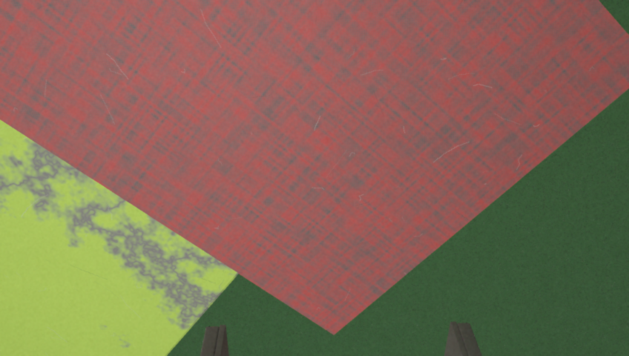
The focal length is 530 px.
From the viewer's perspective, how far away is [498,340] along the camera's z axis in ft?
5.70

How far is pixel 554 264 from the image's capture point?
158.8 cm

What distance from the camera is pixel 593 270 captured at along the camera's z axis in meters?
1.60

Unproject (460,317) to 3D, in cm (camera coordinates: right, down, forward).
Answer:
(46.6, 44.3, 168.8)

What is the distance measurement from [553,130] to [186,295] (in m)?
0.29

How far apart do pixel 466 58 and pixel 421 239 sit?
0.444 ft

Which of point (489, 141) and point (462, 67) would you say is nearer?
point (462, 67)

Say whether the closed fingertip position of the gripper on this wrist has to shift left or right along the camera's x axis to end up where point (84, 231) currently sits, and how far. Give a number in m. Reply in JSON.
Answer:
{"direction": "left", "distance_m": 0.173}

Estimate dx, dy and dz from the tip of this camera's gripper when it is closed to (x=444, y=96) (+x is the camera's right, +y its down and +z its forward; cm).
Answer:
(7.6, -9.7, 18.9)

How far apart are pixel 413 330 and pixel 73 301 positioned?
1.45 m

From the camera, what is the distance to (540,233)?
1.53m

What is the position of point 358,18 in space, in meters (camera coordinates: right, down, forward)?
(0.026, -0.094, 0.312)

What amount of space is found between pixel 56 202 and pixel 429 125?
0.26 metres

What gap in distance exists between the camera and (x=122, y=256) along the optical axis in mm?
396

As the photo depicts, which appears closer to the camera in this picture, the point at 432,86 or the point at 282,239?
the point at 432,86

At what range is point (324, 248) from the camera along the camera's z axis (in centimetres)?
39.2

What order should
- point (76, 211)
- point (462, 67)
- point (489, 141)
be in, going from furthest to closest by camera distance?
point (76, 211), point (489, 141), point (462, 67)

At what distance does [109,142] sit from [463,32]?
0.24 m

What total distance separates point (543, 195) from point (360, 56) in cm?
130.6

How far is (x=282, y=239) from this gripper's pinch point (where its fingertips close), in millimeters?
243

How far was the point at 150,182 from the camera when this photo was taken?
365 millimetres

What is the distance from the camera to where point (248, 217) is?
0.38 meters

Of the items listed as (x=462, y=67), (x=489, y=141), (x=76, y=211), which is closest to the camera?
(x=462, y=67)

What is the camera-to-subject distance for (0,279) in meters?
0.41

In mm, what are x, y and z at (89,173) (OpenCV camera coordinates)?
(-154, -3, 362)

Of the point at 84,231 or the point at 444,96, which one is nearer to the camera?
the point at 444,96
